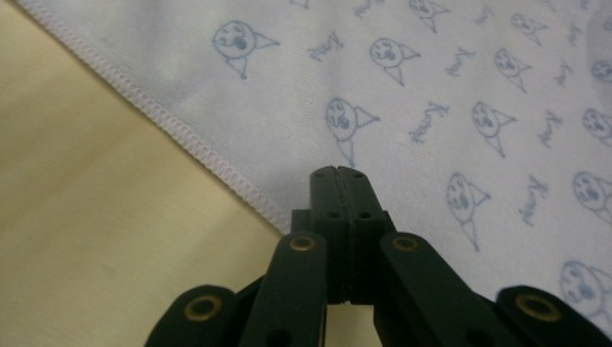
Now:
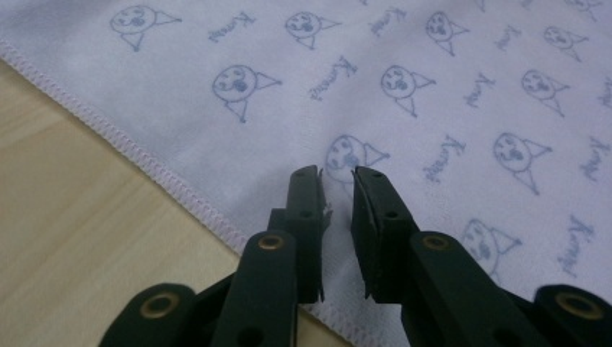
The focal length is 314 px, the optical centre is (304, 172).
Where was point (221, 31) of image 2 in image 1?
out of view
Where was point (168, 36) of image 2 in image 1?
out of view
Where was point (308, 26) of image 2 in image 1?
out of view
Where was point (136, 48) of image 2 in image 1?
out of view
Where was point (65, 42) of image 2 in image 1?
out of view
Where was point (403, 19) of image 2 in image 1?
out of view
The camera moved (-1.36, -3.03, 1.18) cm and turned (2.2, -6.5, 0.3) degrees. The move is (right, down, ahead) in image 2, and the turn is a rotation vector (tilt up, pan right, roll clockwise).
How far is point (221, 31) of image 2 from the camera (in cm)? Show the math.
Match in image 1: out of view, so can't triangulate
Depth ≈ 14.8 cm
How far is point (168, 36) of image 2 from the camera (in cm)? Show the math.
Match in image 1: out of view, so can't triangulate
Depth ≈ 13.9 cm
